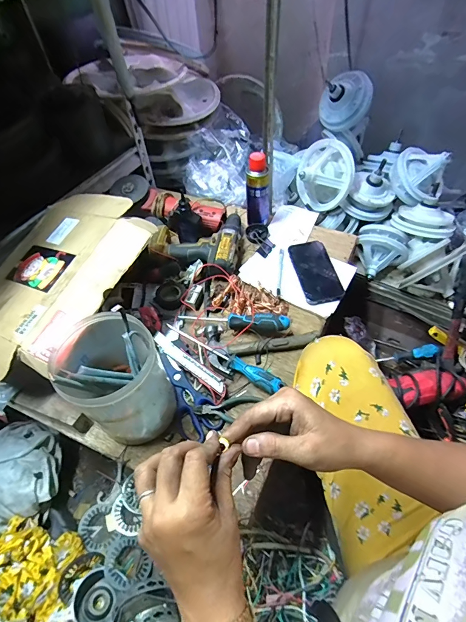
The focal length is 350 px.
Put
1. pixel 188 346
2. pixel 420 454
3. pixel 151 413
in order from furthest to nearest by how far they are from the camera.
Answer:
pixel 188 346, pixel 151 413, pixel 420 454

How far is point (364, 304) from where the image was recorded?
91.5 cm

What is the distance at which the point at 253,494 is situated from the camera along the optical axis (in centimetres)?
50.3

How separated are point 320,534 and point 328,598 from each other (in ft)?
0.348

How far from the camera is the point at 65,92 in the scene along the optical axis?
0.855 metres

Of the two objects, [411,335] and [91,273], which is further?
[411,335]

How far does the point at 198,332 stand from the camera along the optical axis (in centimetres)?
66.9

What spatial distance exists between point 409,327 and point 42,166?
963mm

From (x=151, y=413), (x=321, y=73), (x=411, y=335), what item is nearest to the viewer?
(x=151, y=413)

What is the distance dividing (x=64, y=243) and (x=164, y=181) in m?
0.571

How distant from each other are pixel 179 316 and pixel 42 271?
0.250m

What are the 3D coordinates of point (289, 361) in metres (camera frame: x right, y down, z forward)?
(0.103, 0.094, 0.637)

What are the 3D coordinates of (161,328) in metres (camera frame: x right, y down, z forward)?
(-0.138, 0.035, 0.676)

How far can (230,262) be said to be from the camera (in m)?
0.728

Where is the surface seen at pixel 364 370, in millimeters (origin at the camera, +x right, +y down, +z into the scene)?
(197, 90, 520)

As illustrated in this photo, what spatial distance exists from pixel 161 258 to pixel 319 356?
15.66 inches

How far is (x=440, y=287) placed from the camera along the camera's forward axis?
2.750ft

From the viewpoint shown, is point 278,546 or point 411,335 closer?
point 278,546

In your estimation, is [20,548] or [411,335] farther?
[411,335]

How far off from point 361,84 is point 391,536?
99.2cm

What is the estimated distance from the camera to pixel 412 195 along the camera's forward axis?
88.5cm

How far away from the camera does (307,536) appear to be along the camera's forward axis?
722 millimetres

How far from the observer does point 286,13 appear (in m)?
0.977
